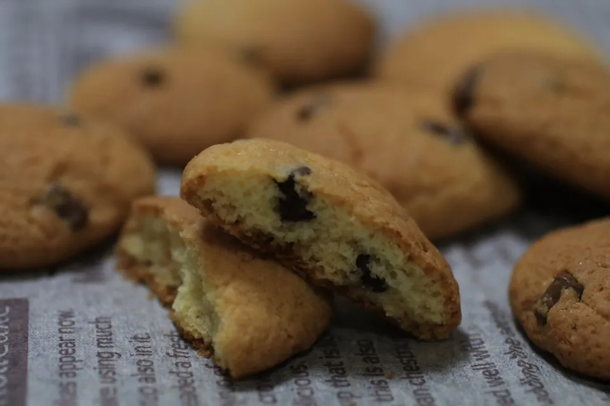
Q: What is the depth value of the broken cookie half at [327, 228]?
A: 17.3 centimeters
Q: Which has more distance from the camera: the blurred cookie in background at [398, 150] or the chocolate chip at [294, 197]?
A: the blurred cookie in background
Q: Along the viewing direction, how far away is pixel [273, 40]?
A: 27.7 centimeters
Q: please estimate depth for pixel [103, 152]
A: 21.4 centimeters
